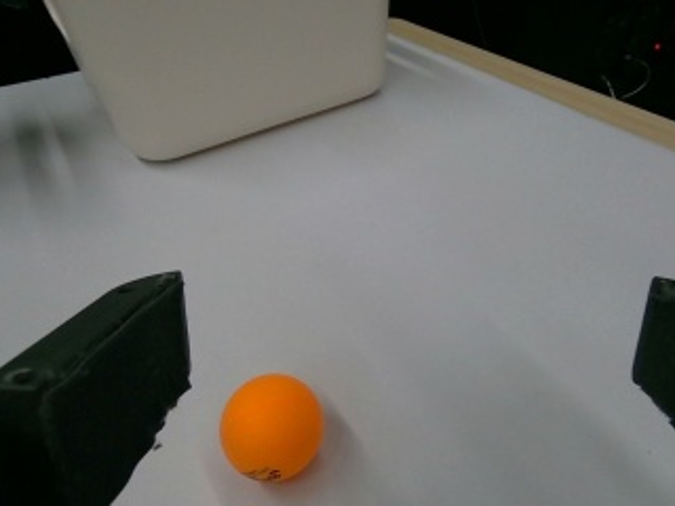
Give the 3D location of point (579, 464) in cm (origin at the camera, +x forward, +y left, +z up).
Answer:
(17.8, -9.7, -8.5)

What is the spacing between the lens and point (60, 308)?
0.861 feet

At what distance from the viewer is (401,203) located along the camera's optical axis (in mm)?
312

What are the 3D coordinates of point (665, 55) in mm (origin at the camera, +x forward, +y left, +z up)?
(1333, -1002, 603)

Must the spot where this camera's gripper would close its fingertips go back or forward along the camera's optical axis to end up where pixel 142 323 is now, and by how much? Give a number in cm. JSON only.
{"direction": "back", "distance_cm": 3.5}

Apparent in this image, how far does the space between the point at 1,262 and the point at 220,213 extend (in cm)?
13.4

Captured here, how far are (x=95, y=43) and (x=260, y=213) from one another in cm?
14.7

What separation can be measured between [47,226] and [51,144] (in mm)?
123

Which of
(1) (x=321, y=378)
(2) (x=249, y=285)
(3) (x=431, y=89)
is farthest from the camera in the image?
(3) (x=431, y=89)

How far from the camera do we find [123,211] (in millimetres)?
326

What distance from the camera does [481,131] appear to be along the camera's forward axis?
1.238 ft

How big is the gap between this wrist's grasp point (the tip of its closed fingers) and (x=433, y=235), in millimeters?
181

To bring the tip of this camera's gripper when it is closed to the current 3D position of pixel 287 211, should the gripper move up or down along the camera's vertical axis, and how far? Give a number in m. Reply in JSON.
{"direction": "up", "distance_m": 0.034}

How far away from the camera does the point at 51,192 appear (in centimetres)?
34.9

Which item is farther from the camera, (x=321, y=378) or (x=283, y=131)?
(x=283, y=131)

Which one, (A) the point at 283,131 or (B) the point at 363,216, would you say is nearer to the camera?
(B) the point at 363,216

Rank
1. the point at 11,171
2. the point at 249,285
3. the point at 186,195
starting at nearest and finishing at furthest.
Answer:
the point at 249,285, the point at 186,195, the point at 11,171

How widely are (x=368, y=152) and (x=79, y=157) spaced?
236 mm

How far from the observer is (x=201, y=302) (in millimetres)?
259

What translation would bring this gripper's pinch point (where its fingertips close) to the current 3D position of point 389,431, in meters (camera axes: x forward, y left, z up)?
(0.084, -0.007, -0.070)

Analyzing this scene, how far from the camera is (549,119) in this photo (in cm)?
38.4

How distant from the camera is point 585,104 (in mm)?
414

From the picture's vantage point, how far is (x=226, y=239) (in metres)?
0.298

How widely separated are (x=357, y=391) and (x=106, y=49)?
26.4cm

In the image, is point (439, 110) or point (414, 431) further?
point (439, 110)

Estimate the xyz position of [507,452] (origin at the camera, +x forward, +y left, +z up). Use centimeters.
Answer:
(18.5, -7.0, -8.2)

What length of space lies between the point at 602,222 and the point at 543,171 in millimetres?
64
